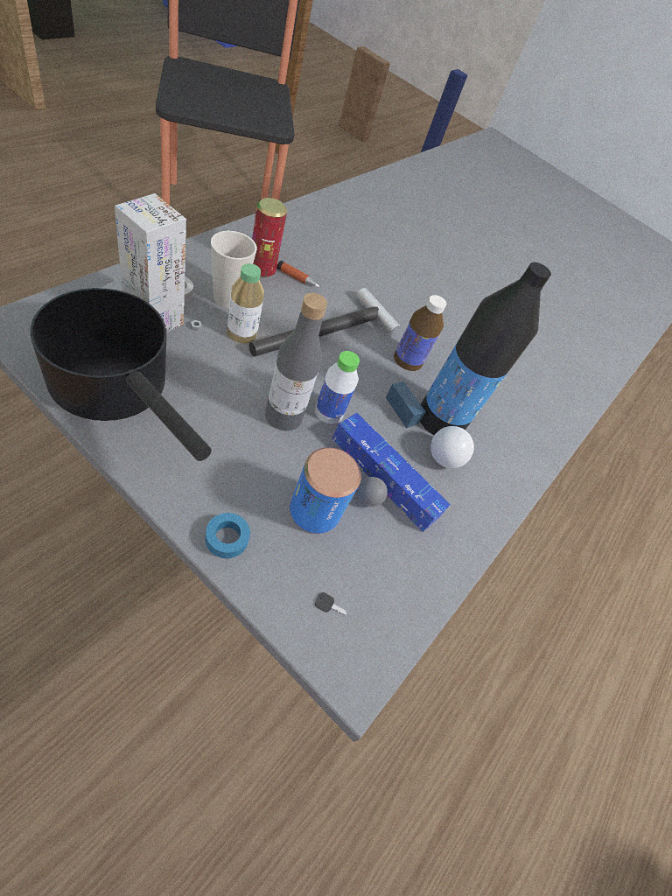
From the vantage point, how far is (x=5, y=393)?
4.841 ft

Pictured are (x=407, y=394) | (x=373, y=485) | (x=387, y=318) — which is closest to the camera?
(x=373, y=485)

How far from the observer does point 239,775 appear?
3.629ft

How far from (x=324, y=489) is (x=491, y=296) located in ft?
1.154

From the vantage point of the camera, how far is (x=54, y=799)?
3.320ft

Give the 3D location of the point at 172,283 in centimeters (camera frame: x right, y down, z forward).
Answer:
(-24.7, -24.9, 80.8)

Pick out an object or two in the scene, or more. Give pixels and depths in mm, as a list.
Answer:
- box [153,255]: 739 mm

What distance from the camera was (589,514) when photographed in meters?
1.755

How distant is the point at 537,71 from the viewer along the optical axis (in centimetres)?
156.0

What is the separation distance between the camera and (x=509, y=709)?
1324 mm

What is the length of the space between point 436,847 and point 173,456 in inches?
39.65

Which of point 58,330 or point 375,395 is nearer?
point 58,330

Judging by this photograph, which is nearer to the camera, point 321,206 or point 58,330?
point 58,330

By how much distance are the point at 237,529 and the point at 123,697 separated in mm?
685

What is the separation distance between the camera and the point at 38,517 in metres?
1.304

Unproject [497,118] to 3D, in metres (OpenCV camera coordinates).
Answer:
(0.514, -1.048, 1.697)

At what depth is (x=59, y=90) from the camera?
2413 millimetres

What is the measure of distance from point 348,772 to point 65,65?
3.180 m
